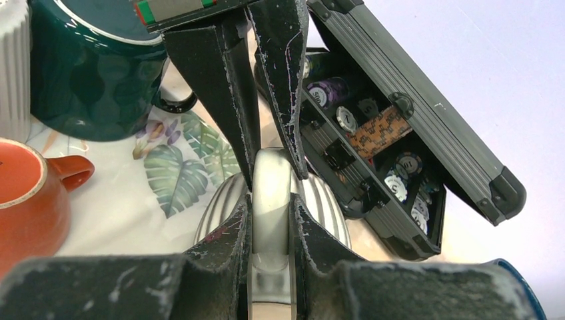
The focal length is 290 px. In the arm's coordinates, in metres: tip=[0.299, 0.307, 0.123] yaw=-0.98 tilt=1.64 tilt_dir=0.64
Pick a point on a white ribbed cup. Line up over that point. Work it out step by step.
White ribbed cup: pixel (18, 57)
Spot straight below the gripper: (275, 201)
Error right in the image: about -0.136 m
Error up in the image: about 0.048 m
Image right, in the arm's axes = (cos(yaw), sin(yaw)) = (cos(-0.98), sin(-0.98)) = (0.557, -0.830)
Image up, in the arm's axes = (-sin(yaw), cos(yaw)) = (0.830, 0.557)
Move = error right * image right + error up * image up = -0.136 * (0.557, -0.830) + 0.048 * (0.830, 0.557) = (-0.036, 0.140) m
Target = tip + move = (0.299, 0.307) + (-0.036, 0.140) = (0.263, 0.447) m
Distance to move = sqrt((-0.036)^2 + 0.140^2) = 0.145 m
Already lined up (within 0.02 m)? 0.145 >= 0.02, so no
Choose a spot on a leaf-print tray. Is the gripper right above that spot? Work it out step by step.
Leaf-print tray: pixel (140, 203)
Spot straight below the gripper: (275, 201)
Error right in the image: about -0.052 m
Error up in the image: about 0.037 m
Image right, in the arm's axes = (cos(yaw), sin(yaw)) = (cos(-0.98), sin(-0.98)) = (0.557, -0.830)
Image up, in the arm's axes = (-sin(yaw), cos(yaw)) = (0.830, 0.557)
Move = error right * image right + error up * image up = -0.052 * (0.557, -0.830) + 0.037 * (0.830, 0.557) = (0.002, 0.064) m
Target = tip + move = (0.299, 0.307) + (0.002, 0.064) = (0.301, 0.371) m
Distance to move = sqrt(0.002^2 + 0.064^2) = 0.064 m
Lined up (within 0.02 m)? 0.064 >= 0.02, so no
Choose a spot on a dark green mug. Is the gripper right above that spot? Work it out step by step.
Dark green mug: pixel (98, 58)
Spot straight below the gripper: (275, 201)
Error right in the image: about -0.110 m
Error up in the image: about 0.074 m
Image right, in the arm's axes = (cos(yaw), sin(yaw)) = (cos(-0.98), sin(-0.98)) = (0.557, -0.830)
Image up, in the arm's axes = (-sin(yaw), cos(yaw)) = (0.830, 0.557)
Move = error right * image right + error up * image up = -0.110 * (0.557, -0.830) + 0.074 * (0.830, 0.557) = (0.000, 0.133) m
Target = tip + move = (0.299, 0.307) + (0.000, 0.133) = (0.299, 0.440) m
Distance to move = sqrt(0.000^2 + 0.133^2) = 0.133 m
Lined up (within 0.02 m)? 0.133 >= 0.02, so no
